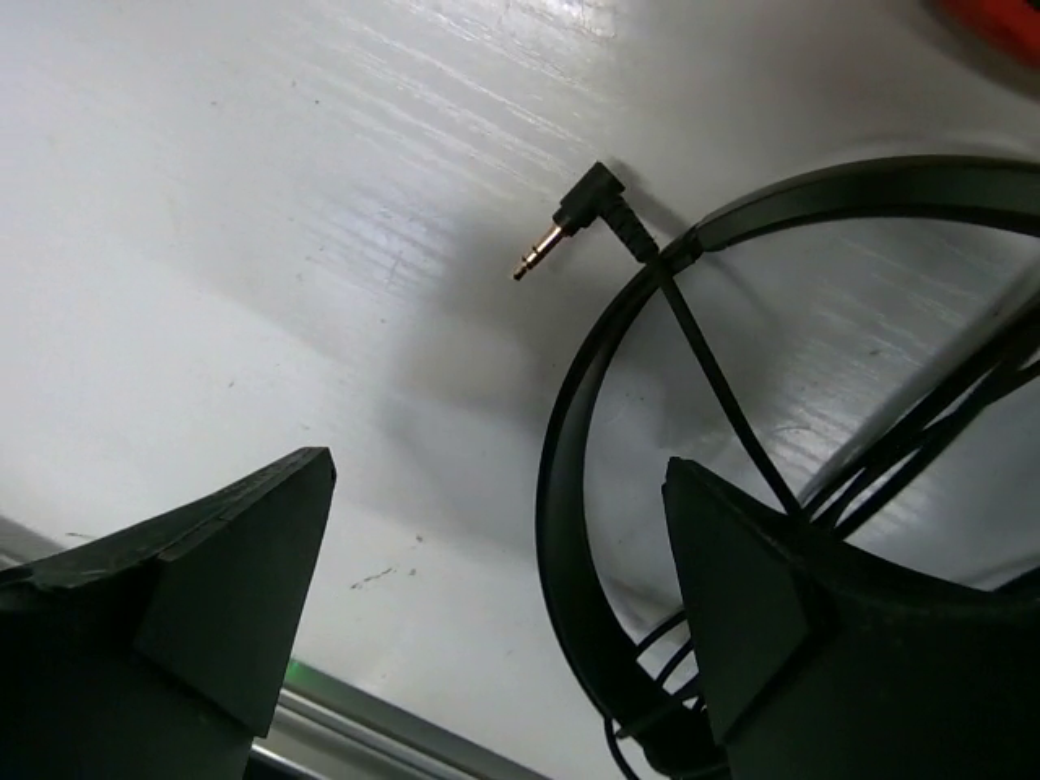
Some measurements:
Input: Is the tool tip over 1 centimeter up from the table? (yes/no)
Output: Yes
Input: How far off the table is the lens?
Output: It's 13.7 centimeters up.
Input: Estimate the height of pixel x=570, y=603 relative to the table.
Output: It's 1.5 centimeters up.
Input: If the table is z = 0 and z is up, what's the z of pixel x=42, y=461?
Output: It's 0.0 centimeters up.
